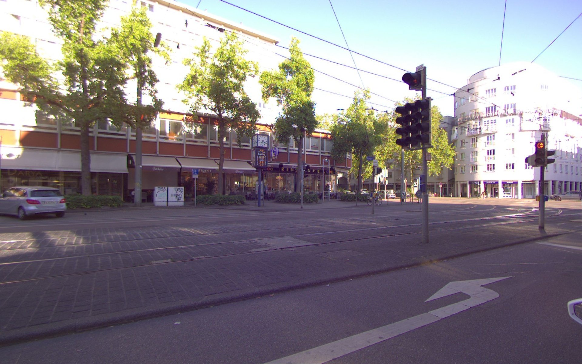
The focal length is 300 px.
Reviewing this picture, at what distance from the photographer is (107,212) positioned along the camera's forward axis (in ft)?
55.8

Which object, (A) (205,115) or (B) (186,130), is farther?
(B) (186,130)

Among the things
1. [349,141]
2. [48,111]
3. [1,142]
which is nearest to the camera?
[1,142]

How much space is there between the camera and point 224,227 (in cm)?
975

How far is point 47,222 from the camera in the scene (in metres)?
12.1

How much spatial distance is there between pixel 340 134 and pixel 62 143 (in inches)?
972

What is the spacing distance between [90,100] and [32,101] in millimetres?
5659

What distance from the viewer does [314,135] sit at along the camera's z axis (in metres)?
35.7

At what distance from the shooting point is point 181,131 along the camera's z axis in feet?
89.3

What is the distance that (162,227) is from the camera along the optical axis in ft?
32.3

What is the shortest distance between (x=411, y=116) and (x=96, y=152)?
2470 cm

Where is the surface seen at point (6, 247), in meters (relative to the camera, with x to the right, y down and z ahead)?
(-6.31, 1.33, 6.58)

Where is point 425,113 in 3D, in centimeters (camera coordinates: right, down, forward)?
(316, -162, 713)

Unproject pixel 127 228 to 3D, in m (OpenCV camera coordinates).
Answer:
(-5.26, 1.35, 9.45)

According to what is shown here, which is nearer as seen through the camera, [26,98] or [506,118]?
[26,98]

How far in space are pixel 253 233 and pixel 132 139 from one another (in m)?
21.1

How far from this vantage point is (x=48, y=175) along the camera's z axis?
90.2ft

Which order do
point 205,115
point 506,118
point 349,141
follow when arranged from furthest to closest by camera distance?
point 506,118 > point 349,141 > point 205,115

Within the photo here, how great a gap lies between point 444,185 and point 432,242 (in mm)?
74649

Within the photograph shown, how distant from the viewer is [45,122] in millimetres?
21829

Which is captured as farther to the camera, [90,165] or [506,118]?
[506,118]

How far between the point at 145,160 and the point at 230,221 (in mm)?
16077

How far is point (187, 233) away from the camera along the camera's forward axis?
8632 mm
